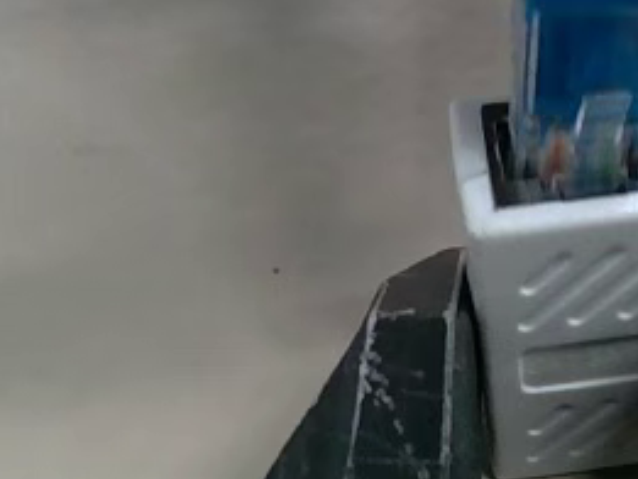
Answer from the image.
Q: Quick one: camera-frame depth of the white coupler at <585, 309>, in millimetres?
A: Somewhere near 78 mm.
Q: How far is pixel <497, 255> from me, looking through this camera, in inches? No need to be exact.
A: It's about 3 in away.
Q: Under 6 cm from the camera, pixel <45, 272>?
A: No.
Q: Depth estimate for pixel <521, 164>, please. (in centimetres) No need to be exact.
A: 8 cm or so.
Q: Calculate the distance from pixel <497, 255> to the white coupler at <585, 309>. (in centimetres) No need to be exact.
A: The distance is about 1 cm.
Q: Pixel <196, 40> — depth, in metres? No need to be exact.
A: 0.15 m from the camera.
